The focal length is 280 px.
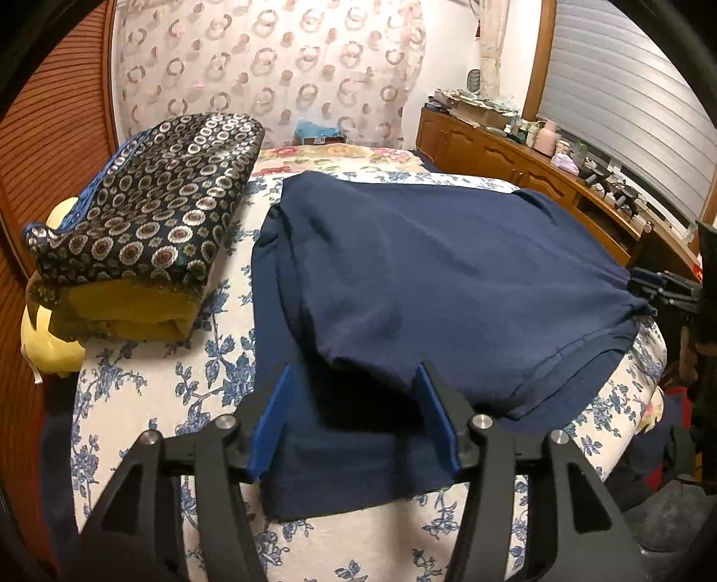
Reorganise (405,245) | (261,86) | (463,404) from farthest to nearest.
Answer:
(261,86) → (405,245) → (463,404)

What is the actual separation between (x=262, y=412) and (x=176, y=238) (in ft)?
0.388

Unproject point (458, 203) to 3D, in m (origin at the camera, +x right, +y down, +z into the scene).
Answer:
(0.134, -0.124, 0.329)

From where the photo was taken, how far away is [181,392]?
13.8cm

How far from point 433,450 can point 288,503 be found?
81 mm

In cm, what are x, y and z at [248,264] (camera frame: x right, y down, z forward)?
(-9.3, -2.9, 22.5)

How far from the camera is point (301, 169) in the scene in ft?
3.602

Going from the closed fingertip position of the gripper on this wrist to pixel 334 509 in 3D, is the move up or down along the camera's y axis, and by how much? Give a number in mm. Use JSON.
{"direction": "down", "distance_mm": 68}

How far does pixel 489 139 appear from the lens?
1.360 meters

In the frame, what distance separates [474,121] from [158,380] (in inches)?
79.73

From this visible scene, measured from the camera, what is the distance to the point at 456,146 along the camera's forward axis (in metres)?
1.661

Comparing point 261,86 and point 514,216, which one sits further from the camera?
point 261,86

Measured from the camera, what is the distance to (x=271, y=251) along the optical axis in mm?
230

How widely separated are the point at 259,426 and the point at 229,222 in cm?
16.3

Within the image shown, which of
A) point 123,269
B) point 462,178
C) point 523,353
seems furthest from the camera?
point 462,178

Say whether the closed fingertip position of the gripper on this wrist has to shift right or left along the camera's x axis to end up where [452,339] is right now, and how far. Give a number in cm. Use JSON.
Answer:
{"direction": "right", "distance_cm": 6.1}

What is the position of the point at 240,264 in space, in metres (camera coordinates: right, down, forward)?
(-0.100, -0.029, 0.223)

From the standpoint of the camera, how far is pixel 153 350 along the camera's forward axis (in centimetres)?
15.3

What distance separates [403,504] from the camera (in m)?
0.111

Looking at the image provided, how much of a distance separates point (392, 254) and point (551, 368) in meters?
0.151

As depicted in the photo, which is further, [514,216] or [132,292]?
[514,216]

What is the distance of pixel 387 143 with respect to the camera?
1.989m

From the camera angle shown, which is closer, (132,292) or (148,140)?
(132,292)

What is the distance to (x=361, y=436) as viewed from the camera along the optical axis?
13.3cm

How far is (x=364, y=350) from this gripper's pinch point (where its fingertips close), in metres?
0.011

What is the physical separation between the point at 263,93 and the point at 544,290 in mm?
2057

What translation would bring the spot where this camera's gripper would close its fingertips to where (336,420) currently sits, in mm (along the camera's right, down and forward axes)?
(-10, 31, 7)
